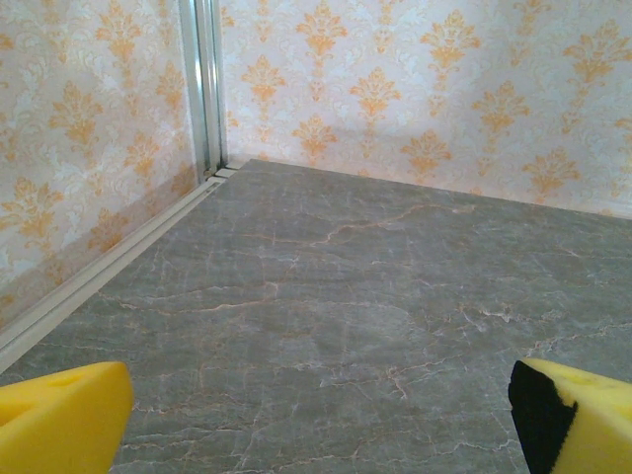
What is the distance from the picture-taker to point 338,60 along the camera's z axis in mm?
455

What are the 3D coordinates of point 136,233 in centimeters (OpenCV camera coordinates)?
(-16.7, -0.4, 37.1)

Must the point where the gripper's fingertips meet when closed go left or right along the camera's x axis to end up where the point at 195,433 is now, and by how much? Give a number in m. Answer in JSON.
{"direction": "left", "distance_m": 0.062}

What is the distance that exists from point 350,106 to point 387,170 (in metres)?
0.093

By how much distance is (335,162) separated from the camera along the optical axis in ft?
1.692

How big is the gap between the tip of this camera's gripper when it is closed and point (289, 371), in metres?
0.151

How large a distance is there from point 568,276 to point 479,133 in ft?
0.632

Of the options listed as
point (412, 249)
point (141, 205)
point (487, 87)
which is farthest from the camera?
point (141, 205)

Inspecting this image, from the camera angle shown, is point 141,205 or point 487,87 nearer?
point 487,87

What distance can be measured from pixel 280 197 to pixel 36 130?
9.02 inches

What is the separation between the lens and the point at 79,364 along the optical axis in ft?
0.763

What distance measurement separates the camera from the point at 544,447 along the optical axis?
0.079 metres

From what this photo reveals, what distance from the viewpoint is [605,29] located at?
1.215ft

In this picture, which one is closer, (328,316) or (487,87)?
(328,316)

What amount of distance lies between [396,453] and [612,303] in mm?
231

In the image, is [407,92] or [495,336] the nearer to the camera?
[495,336]

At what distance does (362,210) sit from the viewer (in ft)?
1.365

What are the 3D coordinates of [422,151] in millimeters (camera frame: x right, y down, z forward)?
(136, -106, 476)

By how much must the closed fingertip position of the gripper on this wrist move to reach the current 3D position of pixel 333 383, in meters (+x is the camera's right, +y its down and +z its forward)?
(0.012, 0.052, 0.137)

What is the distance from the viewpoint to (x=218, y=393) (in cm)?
22.1

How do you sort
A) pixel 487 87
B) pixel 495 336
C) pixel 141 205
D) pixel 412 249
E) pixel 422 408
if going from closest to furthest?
1. pixel 422 408
2. pixel 495 336
3. pixel 412 249
4. pixel 487 87
5. pixel 141 205

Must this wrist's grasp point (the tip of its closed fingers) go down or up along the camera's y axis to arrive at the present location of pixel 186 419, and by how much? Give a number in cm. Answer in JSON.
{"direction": "down", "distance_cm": 6.3}

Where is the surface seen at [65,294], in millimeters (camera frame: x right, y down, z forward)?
(-183, 42, 287)

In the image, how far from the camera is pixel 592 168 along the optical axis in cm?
42.9

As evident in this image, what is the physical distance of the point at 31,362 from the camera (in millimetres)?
232

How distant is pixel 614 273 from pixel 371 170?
27.8 centimetres

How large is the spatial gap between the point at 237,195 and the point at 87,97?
168mm
